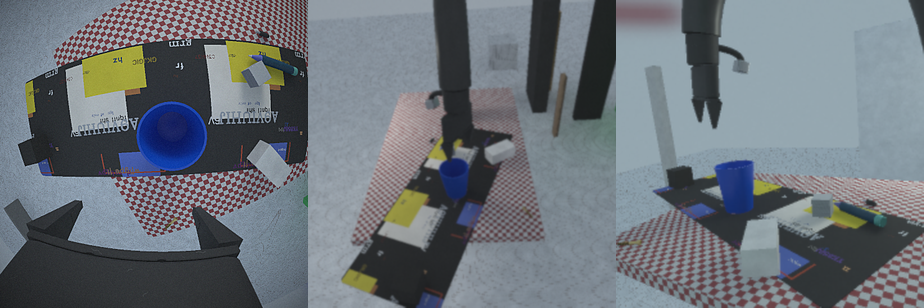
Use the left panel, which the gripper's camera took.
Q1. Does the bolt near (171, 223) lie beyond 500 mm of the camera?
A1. no

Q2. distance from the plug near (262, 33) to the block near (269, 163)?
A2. 258 mm

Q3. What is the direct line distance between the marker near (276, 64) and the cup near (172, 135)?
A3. 257 mm

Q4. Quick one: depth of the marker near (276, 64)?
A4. 208 mm

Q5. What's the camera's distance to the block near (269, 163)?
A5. 246 mm

